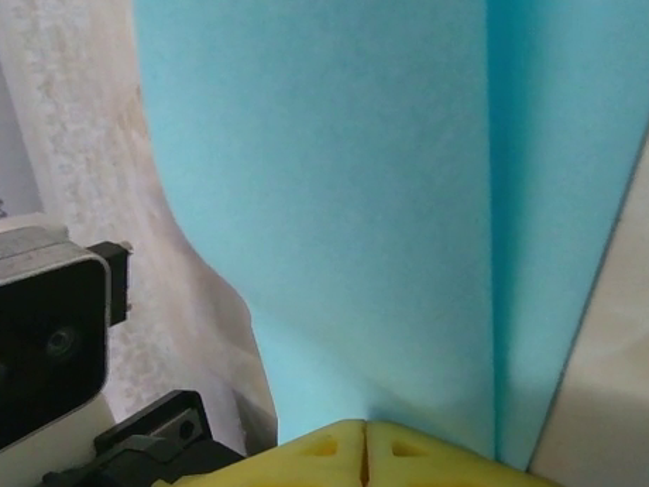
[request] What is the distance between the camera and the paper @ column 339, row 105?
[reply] about 69 mm
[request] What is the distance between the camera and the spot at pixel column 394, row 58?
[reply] about 63 mm
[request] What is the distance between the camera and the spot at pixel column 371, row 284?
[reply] about 78 mm
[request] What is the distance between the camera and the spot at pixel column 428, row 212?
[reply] about 68 mm
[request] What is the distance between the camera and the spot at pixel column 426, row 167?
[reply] about 66 mm
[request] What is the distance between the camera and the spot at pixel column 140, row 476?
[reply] about 145 mm
